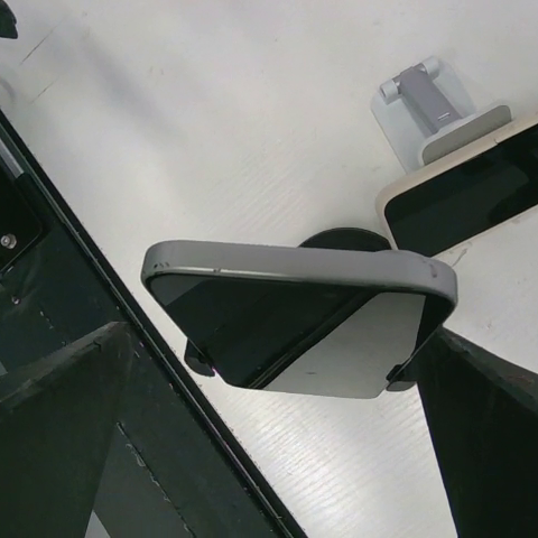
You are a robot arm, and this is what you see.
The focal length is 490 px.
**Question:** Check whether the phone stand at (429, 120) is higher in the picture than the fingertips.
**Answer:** yes

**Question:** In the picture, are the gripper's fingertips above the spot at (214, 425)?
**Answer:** yes

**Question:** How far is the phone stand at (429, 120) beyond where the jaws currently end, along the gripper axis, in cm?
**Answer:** 21.4

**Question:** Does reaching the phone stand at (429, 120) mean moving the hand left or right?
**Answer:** right

